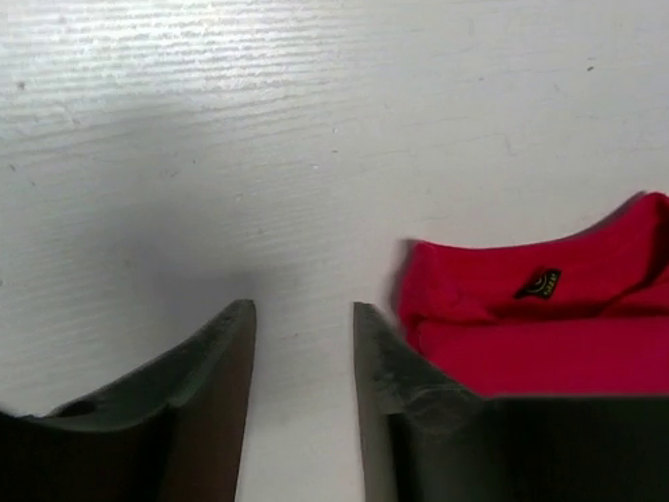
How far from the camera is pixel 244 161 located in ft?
0.647

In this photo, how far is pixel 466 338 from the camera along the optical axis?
212 millimetres

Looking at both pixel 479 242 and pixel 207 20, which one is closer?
pixel 207 20

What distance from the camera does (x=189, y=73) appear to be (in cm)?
18.3

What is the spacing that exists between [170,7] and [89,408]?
5.76 inches

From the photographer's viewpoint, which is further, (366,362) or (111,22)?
(111,22)

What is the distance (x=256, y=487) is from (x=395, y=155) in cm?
15.9

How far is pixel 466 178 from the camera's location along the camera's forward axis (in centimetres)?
23.2

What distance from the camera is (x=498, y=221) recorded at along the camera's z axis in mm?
244

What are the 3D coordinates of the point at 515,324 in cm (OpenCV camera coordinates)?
(7.4, 3.0, 21.9)

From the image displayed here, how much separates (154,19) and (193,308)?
104 millimetres

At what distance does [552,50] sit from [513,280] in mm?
102

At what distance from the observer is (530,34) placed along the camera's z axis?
0.224 m

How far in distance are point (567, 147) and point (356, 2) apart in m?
0.119

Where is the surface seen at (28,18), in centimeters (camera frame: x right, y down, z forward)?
(-9.6, -7.3, 16.3)

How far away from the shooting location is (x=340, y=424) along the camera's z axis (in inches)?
9.58

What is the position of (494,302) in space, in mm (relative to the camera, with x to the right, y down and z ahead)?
(74, 24, 248)

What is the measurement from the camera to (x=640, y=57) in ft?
0.809

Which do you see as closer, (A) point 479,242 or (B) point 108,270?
(B) point 108,270

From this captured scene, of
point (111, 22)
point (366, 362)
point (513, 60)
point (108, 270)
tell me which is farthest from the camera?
point (513, 60)

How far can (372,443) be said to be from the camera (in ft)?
0.302

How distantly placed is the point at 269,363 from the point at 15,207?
0.112 m

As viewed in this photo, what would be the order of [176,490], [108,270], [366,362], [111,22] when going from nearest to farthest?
1. [176,490]
2. [366,362]
3. [111,22]
4. [108,270]
